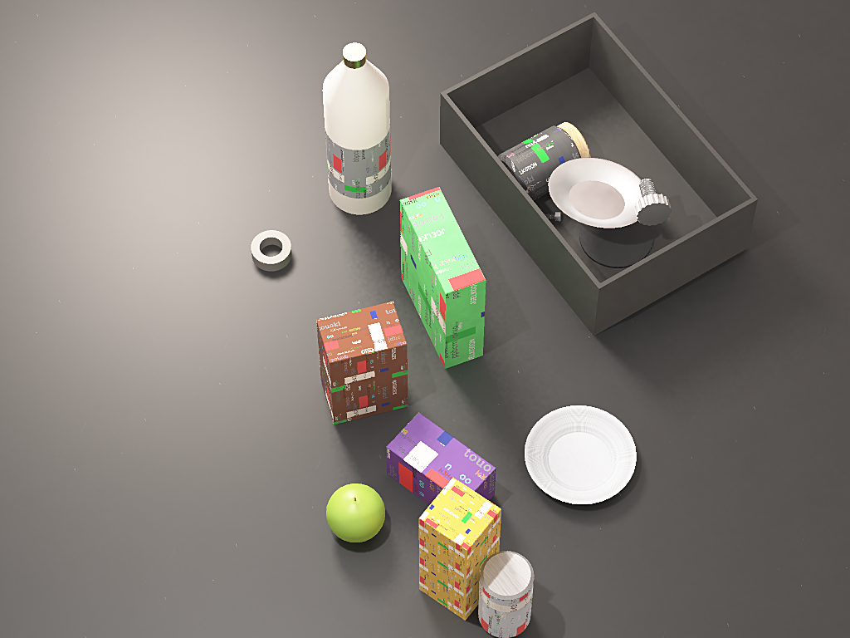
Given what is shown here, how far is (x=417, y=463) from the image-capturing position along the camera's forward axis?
3012 millimetres

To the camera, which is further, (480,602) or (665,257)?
(665,257)

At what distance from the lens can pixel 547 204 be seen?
3.306 meters

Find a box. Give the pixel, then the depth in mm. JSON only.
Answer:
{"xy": [436, 461], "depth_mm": 3014}

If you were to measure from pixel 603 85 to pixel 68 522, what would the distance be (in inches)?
39.42

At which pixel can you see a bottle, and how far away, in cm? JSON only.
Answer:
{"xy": [358, 133], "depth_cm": 313.6}

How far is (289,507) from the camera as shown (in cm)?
306.4

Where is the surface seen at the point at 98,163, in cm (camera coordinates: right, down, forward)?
(-46.2, -22.0, 334.7)

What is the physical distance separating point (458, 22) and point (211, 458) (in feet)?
2.609

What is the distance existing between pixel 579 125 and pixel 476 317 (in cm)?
42.7

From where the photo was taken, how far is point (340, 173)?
322.7cm

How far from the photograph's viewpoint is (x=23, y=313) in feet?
10.556

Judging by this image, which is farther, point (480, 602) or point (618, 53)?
point (618, 53)

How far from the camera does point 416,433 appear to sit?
303.5cm

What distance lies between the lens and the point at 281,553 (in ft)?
9.939

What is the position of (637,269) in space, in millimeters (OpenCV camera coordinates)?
(279, -65, 3117)

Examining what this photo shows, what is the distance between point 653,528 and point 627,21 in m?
0.828

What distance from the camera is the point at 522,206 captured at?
125.79 inches

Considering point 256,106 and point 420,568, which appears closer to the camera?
point 420,568
